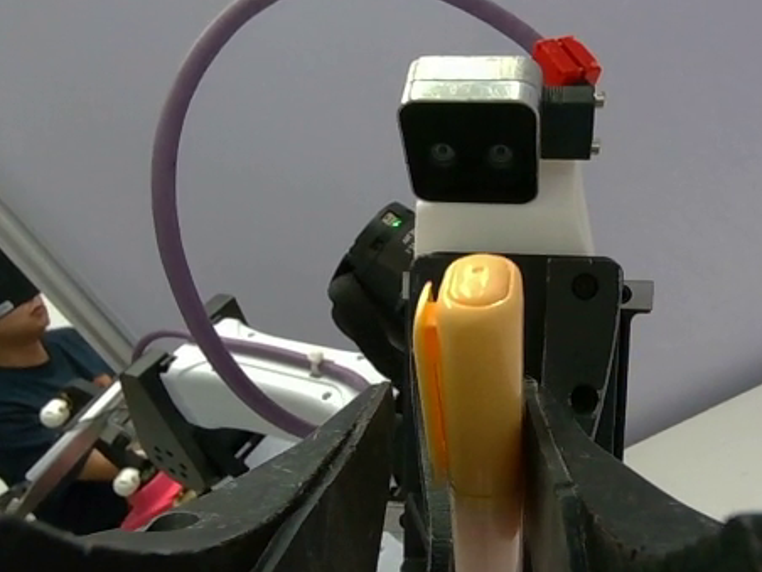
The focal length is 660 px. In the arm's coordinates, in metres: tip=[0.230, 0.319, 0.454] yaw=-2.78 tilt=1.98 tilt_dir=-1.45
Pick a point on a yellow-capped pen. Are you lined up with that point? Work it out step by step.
Yellow-capped pen: pixel (467, 326)
Spot straight below the gripper: below the image
Error right in the image ≈ 0.019 m
Error up in the image ≈ -0.034 m, ignoring height (the point only appears above the landing spot because of the viewpoint)
Image right, in the arm's axes = (cos(yaw), sin(yaw)) = (cos(-2.78), sin(-2.78)) = (-0.935, -0.354)
Image up, in the arm's axes = (-sin(yaw), cos(yaw)) = (0.354, -0.935)
Move = error right × image right + error up × image up = 0.019 × (-0.935, -0.354) + (-0.034) × (0.354, -0.935) = (-0.030, 0.025) m
Target = tip + move = (0.230, 0.319) + (-0.030, 0.025) = (0.200, 0.344) m
Length of the move = √((-0.030)² + 0.025²) = 0.039 m
Lined up (within 0.02 m)? 0.039 ≥ 0.02, so no
